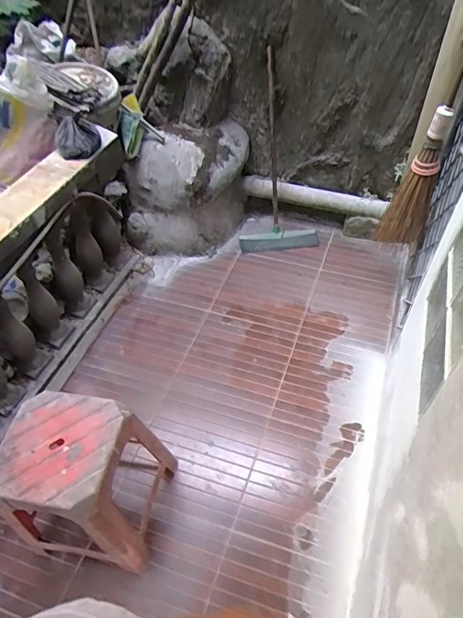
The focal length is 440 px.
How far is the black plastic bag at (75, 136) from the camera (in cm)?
156.0
